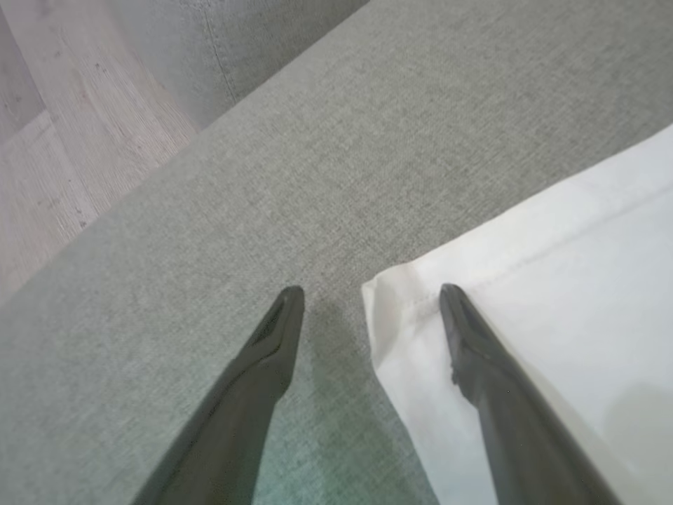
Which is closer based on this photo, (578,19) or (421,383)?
(421,383)

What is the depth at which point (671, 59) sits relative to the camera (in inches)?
4.37

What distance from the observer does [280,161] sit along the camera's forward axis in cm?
15.4

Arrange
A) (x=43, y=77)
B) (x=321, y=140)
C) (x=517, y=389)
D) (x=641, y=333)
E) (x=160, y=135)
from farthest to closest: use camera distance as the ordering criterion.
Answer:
(x=43, y=77), (x=160, y=135), (x=321, y=140), (x=641, y=333), (x=517, y=389)

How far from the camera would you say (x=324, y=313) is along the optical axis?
115 mm

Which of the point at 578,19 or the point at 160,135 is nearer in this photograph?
the point at 578,19

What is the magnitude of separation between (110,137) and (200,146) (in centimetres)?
67.5

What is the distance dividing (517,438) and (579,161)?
9.6cm

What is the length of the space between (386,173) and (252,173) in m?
0.063

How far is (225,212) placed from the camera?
14.6 cm

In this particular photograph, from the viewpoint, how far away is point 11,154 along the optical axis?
766 millimetres

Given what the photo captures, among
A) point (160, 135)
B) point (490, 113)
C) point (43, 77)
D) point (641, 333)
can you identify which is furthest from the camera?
point (43, 77)

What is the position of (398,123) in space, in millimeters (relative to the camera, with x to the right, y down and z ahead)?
(25, -51, 135)

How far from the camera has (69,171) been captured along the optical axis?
71.3 cm

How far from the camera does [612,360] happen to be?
0.282 ft

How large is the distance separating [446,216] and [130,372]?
128mm

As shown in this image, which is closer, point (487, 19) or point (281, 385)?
point (281, 385)

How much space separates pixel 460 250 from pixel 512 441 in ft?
0.208

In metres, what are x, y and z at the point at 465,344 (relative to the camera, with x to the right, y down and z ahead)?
(0.031, 0.022, 0.079)

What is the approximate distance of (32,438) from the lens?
0.133 m

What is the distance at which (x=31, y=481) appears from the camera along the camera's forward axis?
12.6 cm

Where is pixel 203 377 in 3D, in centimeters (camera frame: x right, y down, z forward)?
(-4.5, 4.3, 12.0)

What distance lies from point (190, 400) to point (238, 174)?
0.309ft
